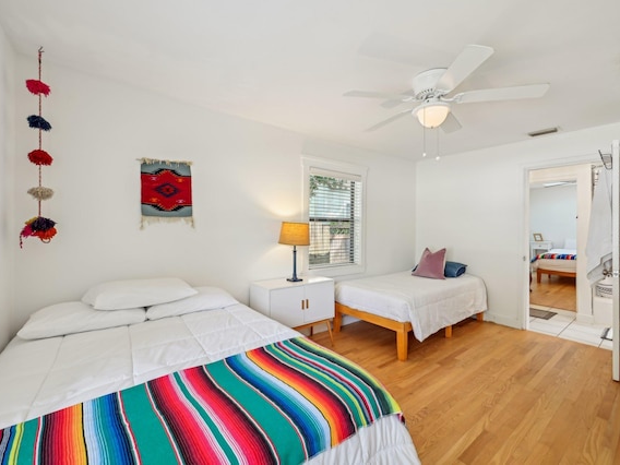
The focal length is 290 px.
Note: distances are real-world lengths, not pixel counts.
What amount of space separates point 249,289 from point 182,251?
79cm

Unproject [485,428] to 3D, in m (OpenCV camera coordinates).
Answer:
(1.15, 1.29, 1.94)

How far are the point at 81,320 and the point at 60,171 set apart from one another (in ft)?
3.64

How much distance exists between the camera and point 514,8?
1490mm

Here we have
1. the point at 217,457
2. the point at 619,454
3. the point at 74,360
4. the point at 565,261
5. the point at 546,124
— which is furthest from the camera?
the point at 565,261

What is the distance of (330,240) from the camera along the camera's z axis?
3.83 m

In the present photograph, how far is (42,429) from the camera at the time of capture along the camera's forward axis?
0.94 metres

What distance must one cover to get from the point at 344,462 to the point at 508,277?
378 cm

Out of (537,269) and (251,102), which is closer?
(251,102)

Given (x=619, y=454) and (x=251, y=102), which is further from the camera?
(x=251, y=102)

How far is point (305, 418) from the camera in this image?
1.04 meters

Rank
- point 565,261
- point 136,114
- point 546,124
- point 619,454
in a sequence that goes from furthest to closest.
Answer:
point 565,261, point 546,124, point 136,114, point 619,454

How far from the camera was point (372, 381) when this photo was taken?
134 cm

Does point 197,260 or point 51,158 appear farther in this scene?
point 197,260

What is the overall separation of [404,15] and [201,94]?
5.60ft

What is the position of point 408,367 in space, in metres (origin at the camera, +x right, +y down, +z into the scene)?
(0.93, 1.28, 2.77)

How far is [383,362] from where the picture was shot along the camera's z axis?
286cm

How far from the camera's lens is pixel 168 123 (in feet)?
8.39

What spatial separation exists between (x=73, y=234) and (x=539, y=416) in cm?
360

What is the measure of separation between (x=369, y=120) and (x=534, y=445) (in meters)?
2.83

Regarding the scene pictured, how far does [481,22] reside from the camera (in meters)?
1.59

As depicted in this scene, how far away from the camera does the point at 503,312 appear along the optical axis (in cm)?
393

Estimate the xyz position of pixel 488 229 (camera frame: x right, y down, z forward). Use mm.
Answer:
(2462, -37, 4062)
